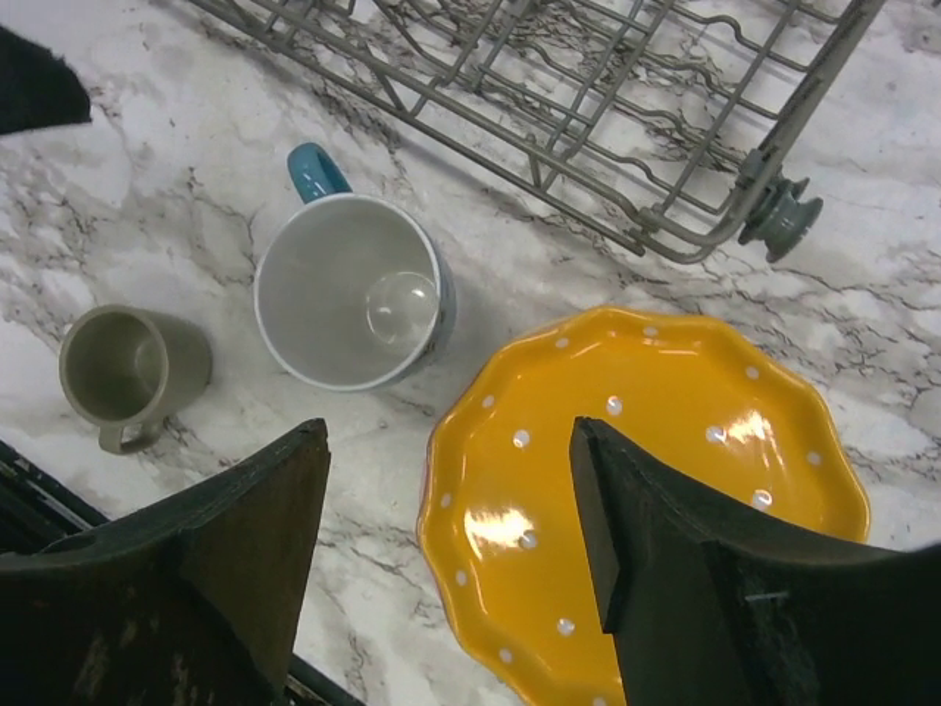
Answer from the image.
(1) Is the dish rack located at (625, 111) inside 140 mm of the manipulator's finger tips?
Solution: No.
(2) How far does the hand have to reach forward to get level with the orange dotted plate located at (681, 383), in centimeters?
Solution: 8.4 cm.
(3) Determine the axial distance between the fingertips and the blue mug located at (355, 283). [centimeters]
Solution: 15.5 cm.
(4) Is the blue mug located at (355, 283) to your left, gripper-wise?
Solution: Yes.
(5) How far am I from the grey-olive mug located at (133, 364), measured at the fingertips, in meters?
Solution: 0.279 m.
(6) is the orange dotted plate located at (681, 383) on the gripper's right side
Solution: Yes.
